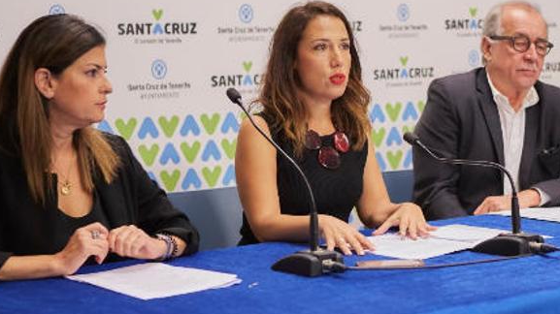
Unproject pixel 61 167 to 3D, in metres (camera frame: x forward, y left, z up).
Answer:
(2.90, 0.57, -0.03)

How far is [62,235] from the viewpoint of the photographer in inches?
111

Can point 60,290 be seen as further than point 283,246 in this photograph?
No

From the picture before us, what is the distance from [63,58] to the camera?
2880 millimetres

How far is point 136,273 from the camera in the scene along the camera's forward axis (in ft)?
8.20

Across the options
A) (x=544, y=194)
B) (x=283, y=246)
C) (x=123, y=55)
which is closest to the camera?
(x=283, y=246)

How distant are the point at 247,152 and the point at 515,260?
0.96 metres

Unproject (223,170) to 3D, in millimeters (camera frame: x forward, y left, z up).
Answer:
(4702, 239, -56)

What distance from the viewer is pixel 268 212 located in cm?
307

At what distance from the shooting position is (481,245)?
2.63 metres

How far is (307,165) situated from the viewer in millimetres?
3301

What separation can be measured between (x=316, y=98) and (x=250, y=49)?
1.39 metres

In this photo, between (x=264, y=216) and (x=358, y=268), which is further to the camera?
(x=264, y=216)

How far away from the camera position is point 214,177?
15.3ft

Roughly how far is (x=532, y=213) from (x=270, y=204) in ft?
2.65

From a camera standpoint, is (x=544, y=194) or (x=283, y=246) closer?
(x=283, y=246)

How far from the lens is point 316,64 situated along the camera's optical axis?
331 cm

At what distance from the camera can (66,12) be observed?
429cm

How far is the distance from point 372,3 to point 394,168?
2.56 ft

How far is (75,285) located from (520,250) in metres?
1.02

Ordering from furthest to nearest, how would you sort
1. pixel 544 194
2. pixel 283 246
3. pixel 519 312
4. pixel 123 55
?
pixel 123 55
pixel 544 194
pixel 283 246
pixel 519 312

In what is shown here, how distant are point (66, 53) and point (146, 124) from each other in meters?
1.59

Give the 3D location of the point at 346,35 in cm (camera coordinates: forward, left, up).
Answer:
(340, -21, 38)
